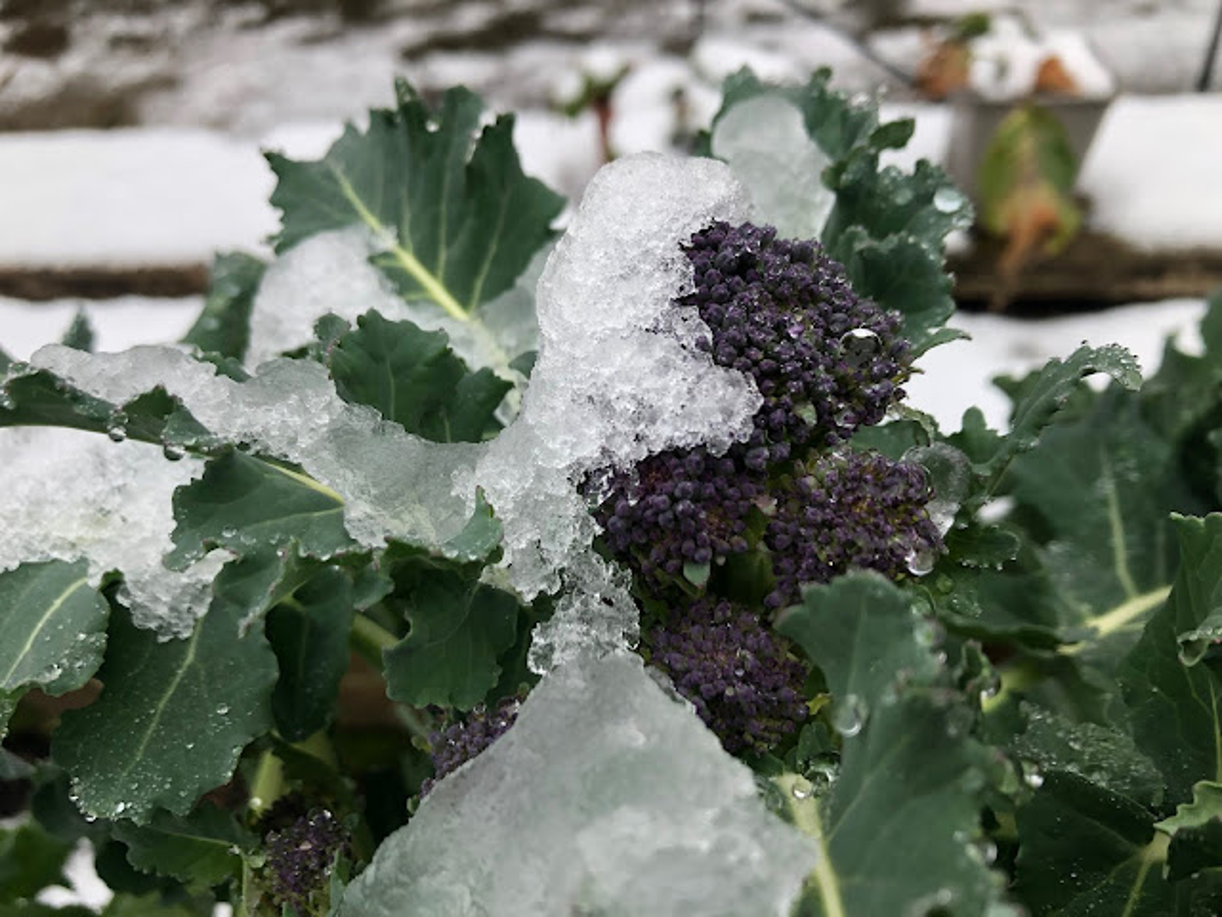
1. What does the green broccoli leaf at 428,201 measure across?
0.075 m
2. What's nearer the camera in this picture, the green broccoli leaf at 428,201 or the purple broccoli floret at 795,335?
the purple broccoli floret
